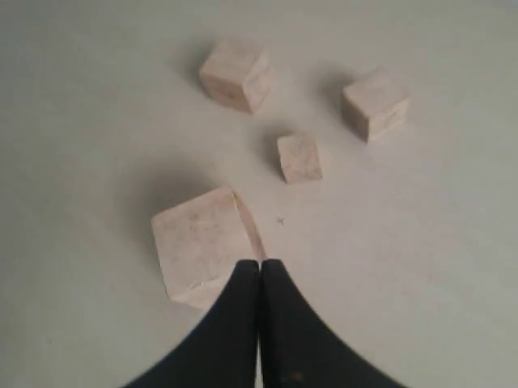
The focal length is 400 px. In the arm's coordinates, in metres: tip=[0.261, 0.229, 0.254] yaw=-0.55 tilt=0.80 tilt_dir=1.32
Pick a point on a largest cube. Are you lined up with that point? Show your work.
Largest cube: at (203, 255)
Going straight down, the gripper lands at: (334, 326)
Error right in the image ≈ -0.095 m
Error up in the image ≈ 0.050 m
Image right, in the arm's axes = (cos(yaw), sin(yaw)) = (cos(-0.55), sin(-0.55)) = (0.853, -0.523)
Image up, in the arm's axes = (-sin(yaw), cos(yaw)) = (0.523, 0.853)
Move = error right × image right + error up × image up = -0.095 × (0.853, -0.523) + 0.050 × (0.523, 0.853) = (-0.055, 0.092) m
Goal = tip + move = (0.261, 0.229) + (-0.055, 0.092) = (0.206, 0.321) m
Length of the move = √((-0.055)² + 0.092²) = 0.107 m
Lined up (within 0.02 m)? 0.107 ≥ 0.02, so no
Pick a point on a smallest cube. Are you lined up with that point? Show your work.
Smallest cube: at (299, 158)
Going straight down, the gripper lands at: (334, 326)
Error right in the image ≈ -0.023 m
Error up in the image ≈ 0.157 m
Image right, in the arm's axes = (cos(yaw), sin(yaw)) = (cos(-0.55), sin(-0.55)) = (0.853, -0.523)
Image up, in the arm's axes = (-sin(yaw), cos(yaw)) = (0.523, 0.853)
Move = error right × image right + error up × image up = -0.023 × (0.853, -0.523) + 0.157 × (0.523, 0.853) = (0.062, 0.146) m
Goal = tip + move = (0.261, 0.229) + (0.062, 0.146) = (0.323, 0.375) m
Length of the move = √(0.062² + 0.146²) = 0.159 m
Lined up (within 0.02 m)? 0.159 ≥ 0.02, so no
